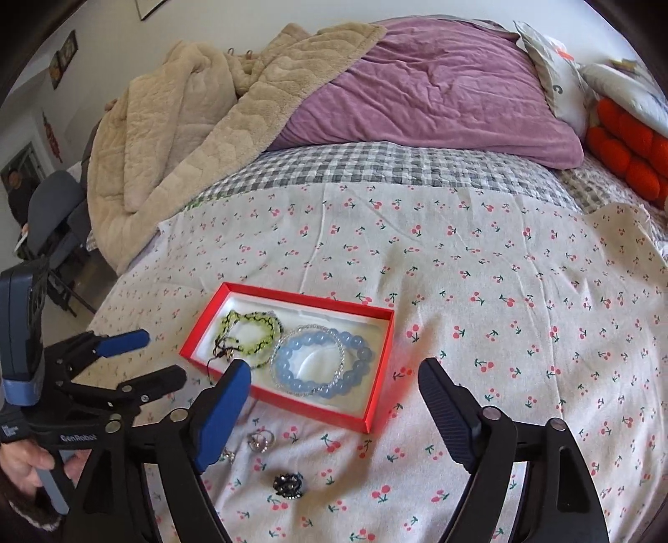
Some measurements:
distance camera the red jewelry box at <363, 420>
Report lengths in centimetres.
Maybe 15.2 centimetres.
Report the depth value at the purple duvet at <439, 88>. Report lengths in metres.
I'd estimate 0.405 metres.
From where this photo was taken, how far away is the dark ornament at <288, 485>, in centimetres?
Close to 16.5 centimetres.
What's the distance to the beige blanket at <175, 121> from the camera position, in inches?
Around 20.6 inches.
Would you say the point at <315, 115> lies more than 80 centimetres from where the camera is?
no
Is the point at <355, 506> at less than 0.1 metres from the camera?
no
